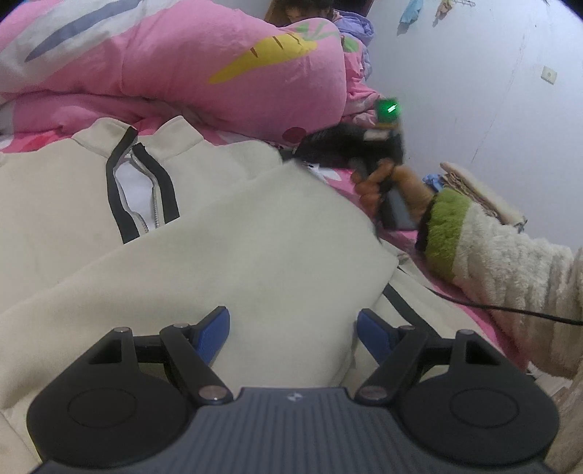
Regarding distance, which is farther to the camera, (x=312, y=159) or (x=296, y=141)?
(x=296, y=141)

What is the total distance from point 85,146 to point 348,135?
12.87 inches

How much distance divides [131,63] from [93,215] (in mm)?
285

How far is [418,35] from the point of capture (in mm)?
1224

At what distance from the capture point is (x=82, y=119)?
11.59 inches

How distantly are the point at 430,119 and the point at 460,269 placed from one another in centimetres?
145.2

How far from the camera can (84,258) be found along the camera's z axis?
0.15m

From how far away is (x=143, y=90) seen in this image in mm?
339

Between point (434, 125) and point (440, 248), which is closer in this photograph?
point (440, 248)

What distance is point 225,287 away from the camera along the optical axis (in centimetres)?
16.7

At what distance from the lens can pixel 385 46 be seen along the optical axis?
1443 mm

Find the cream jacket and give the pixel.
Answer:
(226,233)

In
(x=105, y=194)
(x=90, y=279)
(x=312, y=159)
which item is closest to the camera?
(x=90, y=279)

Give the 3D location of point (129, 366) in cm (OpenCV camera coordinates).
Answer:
(-4.7, 3.4, 6.3)

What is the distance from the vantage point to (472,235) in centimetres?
27.1

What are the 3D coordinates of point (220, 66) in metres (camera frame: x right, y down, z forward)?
(-0.114, -0.289, 0.344)

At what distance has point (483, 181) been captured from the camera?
1151mm

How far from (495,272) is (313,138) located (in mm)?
278
